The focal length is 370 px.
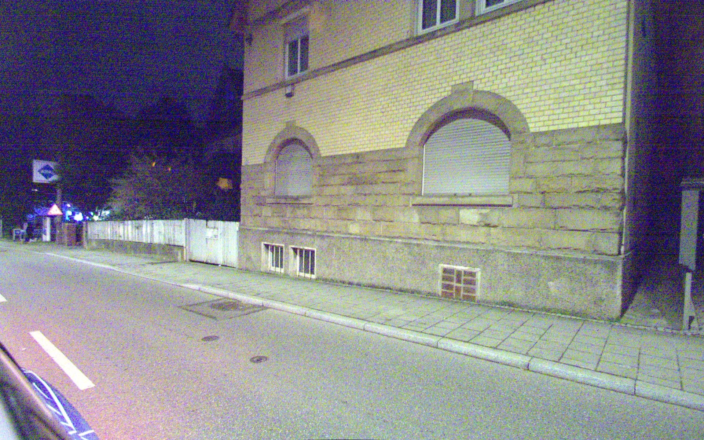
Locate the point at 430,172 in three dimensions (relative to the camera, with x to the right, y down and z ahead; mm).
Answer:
(1617, -879, 7080)

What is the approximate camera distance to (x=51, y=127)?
2651 centimetres

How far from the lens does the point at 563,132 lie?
5.39 m

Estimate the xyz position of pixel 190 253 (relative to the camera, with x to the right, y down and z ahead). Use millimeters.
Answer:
(-5568, 1213, 13089)

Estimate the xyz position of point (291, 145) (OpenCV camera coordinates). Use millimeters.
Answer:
(-1478, -1901, 9759)

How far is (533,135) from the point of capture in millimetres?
5635

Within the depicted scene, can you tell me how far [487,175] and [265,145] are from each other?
618 centimetres

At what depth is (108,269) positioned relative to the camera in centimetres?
1223

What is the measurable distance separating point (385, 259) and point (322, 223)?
1963 mm

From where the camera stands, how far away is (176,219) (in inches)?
589

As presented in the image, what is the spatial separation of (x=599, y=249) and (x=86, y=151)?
105ft

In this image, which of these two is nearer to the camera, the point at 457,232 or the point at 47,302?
the point at 457,232

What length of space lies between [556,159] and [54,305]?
353 inches

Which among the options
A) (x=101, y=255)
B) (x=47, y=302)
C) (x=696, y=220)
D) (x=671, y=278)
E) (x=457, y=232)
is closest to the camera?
(x=457, y=232)

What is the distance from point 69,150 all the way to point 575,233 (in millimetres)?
34586

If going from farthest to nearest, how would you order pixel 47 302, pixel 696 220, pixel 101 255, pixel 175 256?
pixel 101 255, pixel 175 256, pixel 696 220, pixel 47 302

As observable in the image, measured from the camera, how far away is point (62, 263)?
1468 cm

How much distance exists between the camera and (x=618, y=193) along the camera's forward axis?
16.2ft

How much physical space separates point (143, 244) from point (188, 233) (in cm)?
430

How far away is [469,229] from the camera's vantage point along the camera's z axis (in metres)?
6.28

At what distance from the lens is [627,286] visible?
4.87 metres

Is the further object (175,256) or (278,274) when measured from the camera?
(175,256)

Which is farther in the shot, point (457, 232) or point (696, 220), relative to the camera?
point (696, 220)
